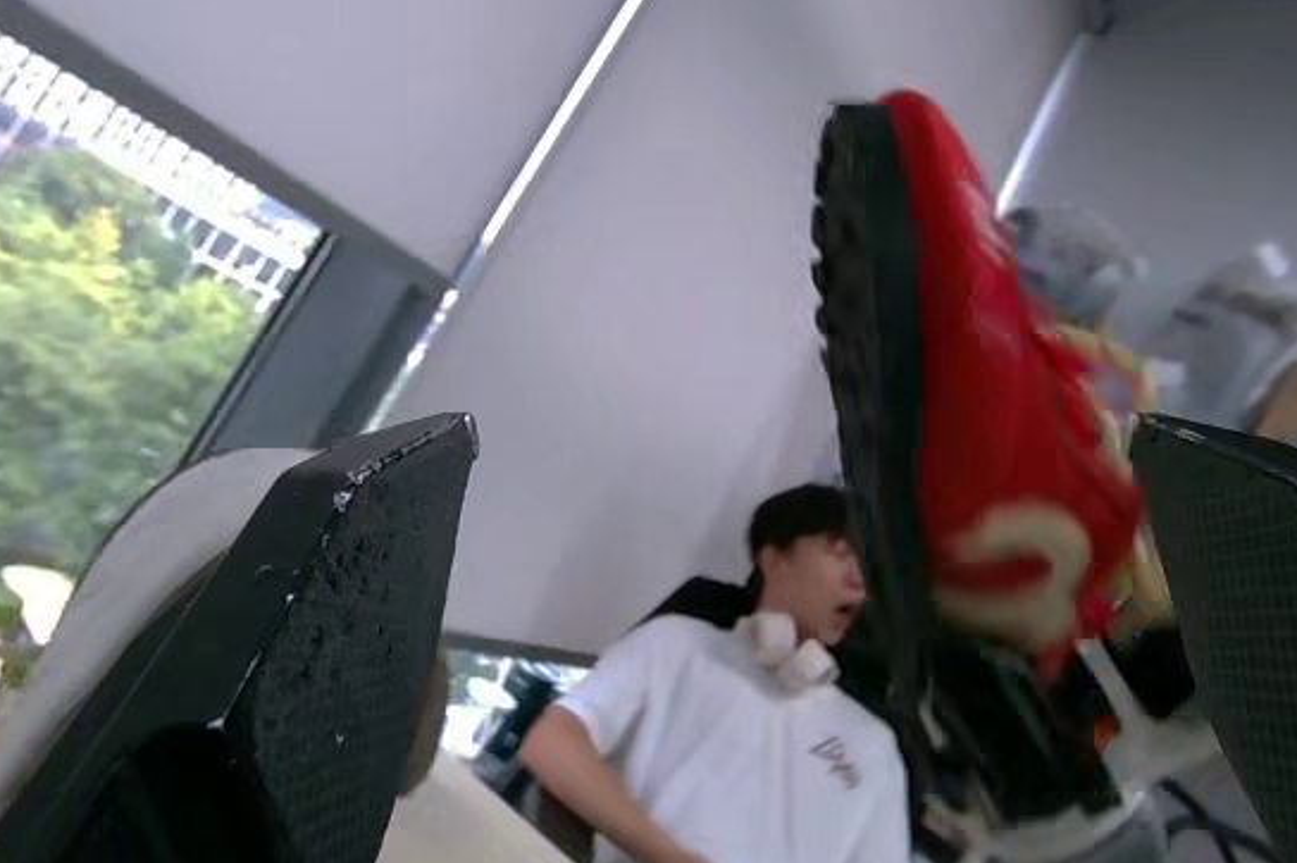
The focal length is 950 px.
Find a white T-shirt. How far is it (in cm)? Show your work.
Position in the image: (778, 783)
Endpoints: (698, 853), (820, 688)
Span in the image = √((820 - 698)² + (853 - 688)²) = 205 px
True span ≈ 24.3 cm
Distance from the camera = focal length × true span / span in the image = 950 × 24.3 / 205 = 112.6 cm
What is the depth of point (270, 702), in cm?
6.0
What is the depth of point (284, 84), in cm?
98.4
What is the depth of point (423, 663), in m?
0.087
